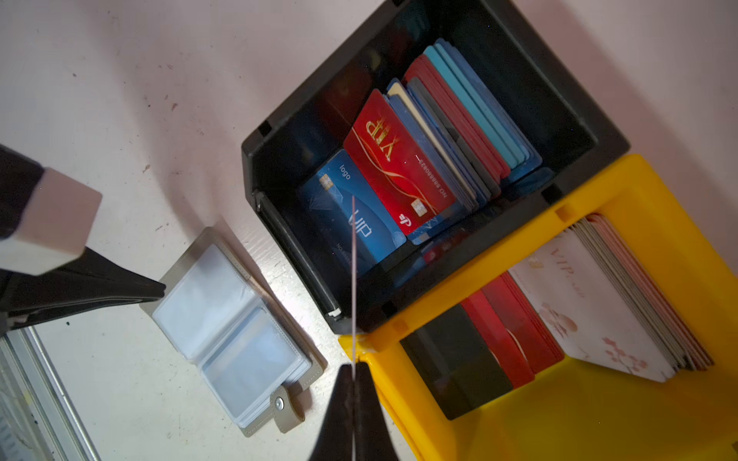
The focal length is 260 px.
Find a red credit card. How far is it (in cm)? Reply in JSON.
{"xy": [401, 175], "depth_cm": 17.9}
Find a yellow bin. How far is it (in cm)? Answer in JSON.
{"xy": [588, 412], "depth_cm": 14.9}
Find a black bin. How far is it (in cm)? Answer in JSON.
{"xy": [577, 140], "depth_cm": 11.9}
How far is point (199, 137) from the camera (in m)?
0.240
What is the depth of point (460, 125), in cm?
15.9
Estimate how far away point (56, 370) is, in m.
0.292
